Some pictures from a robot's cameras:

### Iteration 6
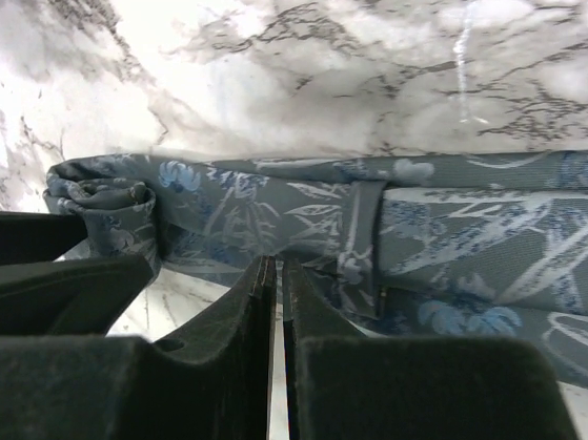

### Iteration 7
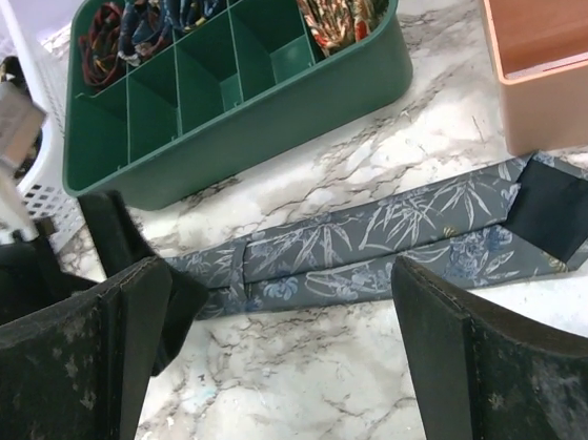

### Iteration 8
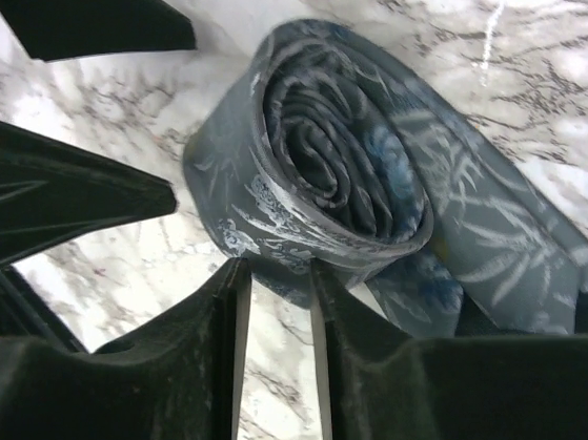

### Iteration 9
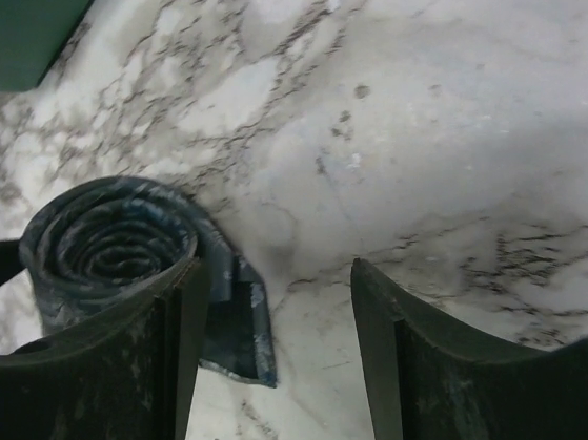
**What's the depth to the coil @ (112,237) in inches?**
8.5

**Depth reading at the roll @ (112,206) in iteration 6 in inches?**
7.8

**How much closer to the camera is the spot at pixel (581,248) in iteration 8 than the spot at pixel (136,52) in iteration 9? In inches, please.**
4.2

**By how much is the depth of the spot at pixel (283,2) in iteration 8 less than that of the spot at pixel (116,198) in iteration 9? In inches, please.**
1.4

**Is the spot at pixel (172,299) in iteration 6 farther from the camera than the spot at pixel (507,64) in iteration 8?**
Yes

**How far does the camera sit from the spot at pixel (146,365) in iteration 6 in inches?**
1.5

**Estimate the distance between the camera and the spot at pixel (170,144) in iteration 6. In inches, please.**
8.1

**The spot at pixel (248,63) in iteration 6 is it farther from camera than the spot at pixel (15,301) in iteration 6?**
Yes

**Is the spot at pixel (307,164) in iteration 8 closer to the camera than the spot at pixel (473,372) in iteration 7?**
No

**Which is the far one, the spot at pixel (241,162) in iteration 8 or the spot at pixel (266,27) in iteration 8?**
spot at pixel (266,27) in iteration 8

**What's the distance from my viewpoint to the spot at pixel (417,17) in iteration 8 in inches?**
6.0

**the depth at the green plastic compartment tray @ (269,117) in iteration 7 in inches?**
11.6

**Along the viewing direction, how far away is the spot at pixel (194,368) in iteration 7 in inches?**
13.4

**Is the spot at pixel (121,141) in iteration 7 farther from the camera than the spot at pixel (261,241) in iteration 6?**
Yes

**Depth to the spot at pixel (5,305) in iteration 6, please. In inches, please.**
4.8

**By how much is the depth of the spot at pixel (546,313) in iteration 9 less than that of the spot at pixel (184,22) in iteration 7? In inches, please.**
8.9

